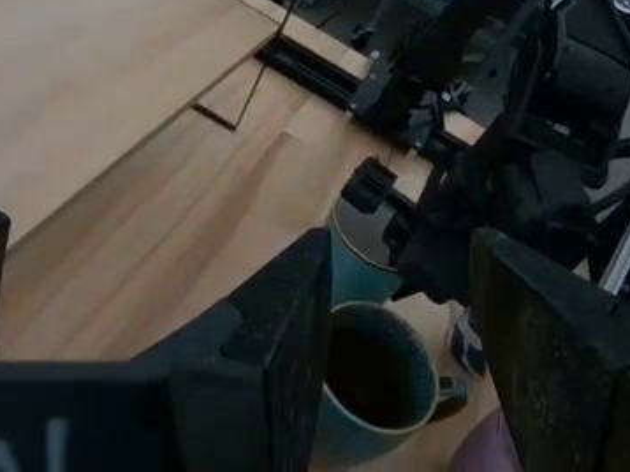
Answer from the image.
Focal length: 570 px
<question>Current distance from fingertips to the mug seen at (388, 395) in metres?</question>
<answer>0.381 m</answer>
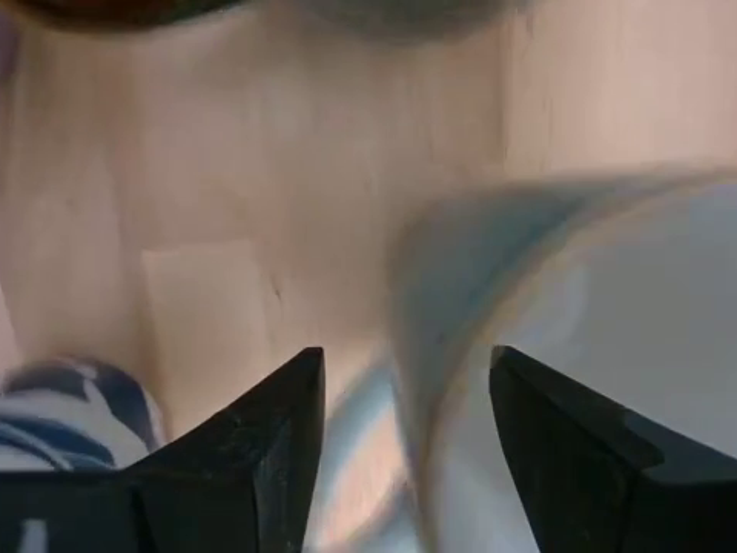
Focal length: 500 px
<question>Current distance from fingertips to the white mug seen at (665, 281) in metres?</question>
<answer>0.129 m</answer>
